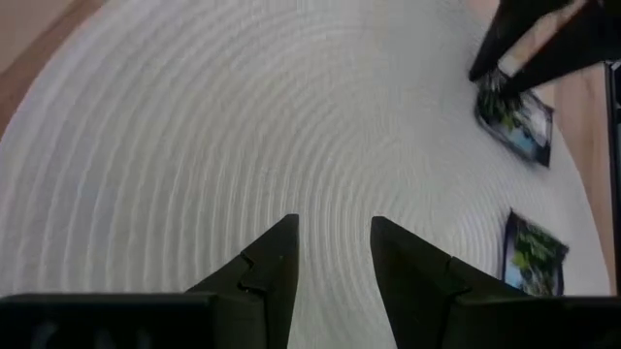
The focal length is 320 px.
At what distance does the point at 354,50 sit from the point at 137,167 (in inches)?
4.96

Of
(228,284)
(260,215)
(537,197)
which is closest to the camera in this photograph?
(228,284)

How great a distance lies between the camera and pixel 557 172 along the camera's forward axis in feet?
0.82

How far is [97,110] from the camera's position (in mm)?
111

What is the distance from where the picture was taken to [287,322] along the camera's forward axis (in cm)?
8.3

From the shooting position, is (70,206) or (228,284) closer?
(228,284)

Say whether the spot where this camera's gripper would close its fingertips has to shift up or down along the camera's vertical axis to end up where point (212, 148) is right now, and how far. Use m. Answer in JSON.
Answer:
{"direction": "up", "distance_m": 0.031}

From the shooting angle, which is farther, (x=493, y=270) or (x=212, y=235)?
(x=493, y=270)

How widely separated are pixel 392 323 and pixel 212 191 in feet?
0.26

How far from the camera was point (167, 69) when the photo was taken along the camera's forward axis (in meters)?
0.13

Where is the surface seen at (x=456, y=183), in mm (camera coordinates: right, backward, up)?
(87, -190, -4)

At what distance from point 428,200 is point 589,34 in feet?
0.44

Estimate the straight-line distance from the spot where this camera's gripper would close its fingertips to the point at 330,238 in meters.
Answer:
0.03

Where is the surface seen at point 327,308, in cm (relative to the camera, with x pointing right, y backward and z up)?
(0.6, -13.4, -5.6)

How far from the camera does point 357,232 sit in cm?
14.9

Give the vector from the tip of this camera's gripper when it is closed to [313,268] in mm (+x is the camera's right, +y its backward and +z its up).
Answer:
(-10, -25, -20)

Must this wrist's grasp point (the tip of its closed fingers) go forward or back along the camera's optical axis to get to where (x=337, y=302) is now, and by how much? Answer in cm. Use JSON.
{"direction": "forward", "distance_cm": 2.7}

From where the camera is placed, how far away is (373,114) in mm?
171

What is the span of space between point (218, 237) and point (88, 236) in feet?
0.14

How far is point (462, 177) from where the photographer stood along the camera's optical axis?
0.19m

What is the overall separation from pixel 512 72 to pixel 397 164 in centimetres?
15.7

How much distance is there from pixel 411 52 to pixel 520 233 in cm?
13.8

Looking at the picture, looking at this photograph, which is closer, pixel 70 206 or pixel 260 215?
pixel 70 206

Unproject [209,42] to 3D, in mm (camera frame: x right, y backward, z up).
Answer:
(-45, -137, 59)

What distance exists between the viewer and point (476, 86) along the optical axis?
0.22 meters

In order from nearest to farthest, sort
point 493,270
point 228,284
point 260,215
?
point 228,284, point 260,215, point 493,270

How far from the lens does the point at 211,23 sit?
139mm
